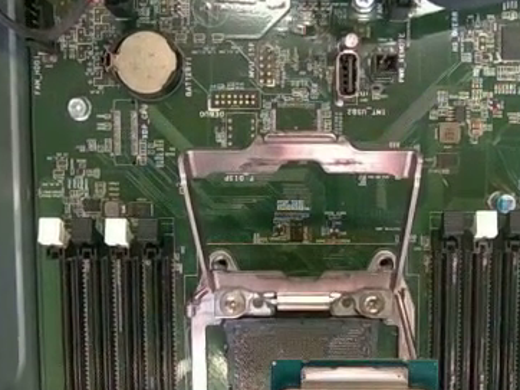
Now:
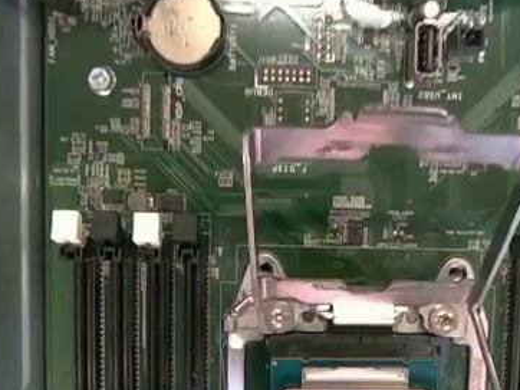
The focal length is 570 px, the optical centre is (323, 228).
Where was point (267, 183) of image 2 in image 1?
[221, 191]
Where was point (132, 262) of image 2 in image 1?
[108, 260]
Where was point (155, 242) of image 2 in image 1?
[124, 243]
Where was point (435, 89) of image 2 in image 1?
[362, 107]
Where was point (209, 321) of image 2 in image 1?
[174, 309]
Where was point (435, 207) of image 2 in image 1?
[365, 208]
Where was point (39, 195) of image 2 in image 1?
[30, 205]
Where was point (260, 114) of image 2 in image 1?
[213, 132]
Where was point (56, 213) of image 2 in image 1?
[42, 220]
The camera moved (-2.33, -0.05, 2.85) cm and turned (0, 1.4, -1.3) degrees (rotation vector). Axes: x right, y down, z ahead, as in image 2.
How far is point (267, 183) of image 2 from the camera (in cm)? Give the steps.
In image 1: (221, 191)
Lens distortion: small
Corrected for the turn = (221, 191) rotated by (0, -1.4, 1.3) degrees = (207, 188)
Shift in x = 207 - 267 = -60 px
Pixels from centre = 207 - 323 = -116 px
Depth = (focal length * move right - pixels from centre * move ahead) / shift = (570 * (-2.33) - (-116) * 2.85) / (-60) = (-1328.1 - (-330.6)) / (-60) = -997.5 / (-60) = 16.6 cm
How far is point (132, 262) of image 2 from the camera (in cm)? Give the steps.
In image 1: (108, 260)
Lens distortion: small
Corrected for the turn = (108, 260) rotated by (0, -1.4, 1.3) degrees = (91, 255)
Shift in x = 91 - 132 = -41 px
Pixels from centre = 91 - 323 = -232 px
Depth = (focal length * move right - pixels from centre * move ahead) / shift = (570 * (-2.33) - (-232) * 2.85) / (-41) = (-1328.1 - (-661.2)) / (-41) = -666.9 / (-41) = 16.3 cm
